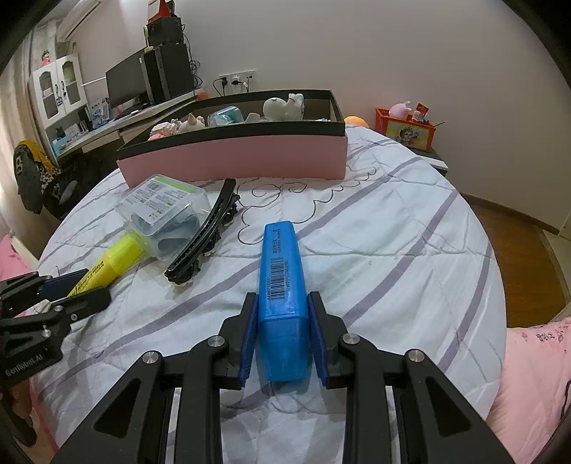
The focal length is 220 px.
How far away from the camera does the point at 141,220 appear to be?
0.136 meters

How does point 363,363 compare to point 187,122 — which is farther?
point 187,122

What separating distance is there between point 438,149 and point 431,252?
1483 millimetres

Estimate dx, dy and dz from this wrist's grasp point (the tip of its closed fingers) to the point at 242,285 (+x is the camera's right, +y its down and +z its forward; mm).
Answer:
(-24, -12, 1)

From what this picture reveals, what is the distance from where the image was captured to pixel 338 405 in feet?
0.255

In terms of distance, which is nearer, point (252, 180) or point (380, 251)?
point (380, 251)

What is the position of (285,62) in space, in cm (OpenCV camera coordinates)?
(2.6, -105.2, 94.9)

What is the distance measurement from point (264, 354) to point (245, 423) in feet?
0.119

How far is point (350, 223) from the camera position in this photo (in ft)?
0.514

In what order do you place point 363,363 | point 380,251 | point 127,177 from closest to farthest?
point 363,363 < point 380,251 < point 127,177

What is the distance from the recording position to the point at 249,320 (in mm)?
88

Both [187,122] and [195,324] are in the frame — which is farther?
[187,122]

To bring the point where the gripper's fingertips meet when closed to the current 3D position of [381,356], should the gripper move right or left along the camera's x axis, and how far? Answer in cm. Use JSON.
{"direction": "right", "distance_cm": 3.6}

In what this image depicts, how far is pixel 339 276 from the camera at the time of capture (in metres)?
0.127

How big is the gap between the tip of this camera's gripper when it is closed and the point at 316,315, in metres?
0.039

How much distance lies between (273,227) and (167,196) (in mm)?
87

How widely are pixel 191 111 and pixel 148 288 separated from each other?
38.6 cm

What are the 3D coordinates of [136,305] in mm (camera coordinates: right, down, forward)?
(-96, 41, 121)

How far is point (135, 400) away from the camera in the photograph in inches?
1.63

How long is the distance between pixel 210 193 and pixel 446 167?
116.4cm

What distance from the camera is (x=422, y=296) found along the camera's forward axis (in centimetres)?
11.0

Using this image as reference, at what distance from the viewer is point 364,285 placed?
12.1cm

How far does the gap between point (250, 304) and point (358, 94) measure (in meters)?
1.361

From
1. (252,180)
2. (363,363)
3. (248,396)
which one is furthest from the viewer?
(252,180)

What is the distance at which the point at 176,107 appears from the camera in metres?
0.956

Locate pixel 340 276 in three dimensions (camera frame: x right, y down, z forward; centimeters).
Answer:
(3.5, 1.9, 12.6)

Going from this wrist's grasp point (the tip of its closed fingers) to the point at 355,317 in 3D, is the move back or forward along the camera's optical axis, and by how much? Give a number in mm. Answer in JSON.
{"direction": "back", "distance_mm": 21}
